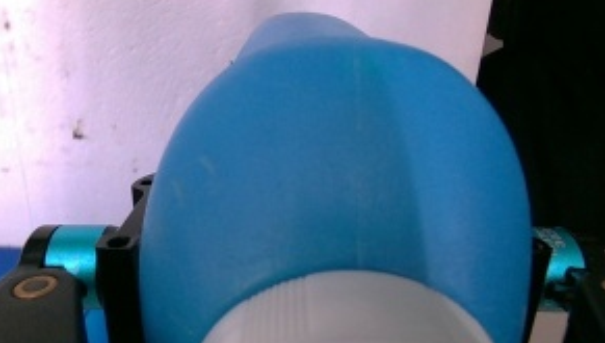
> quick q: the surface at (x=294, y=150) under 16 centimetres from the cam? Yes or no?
yes
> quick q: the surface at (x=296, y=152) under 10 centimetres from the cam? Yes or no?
yes
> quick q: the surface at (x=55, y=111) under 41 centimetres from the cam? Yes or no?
yes
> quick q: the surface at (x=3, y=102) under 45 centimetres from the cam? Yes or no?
yes
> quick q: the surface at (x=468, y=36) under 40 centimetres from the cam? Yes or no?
yes
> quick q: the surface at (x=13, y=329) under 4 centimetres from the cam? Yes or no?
no
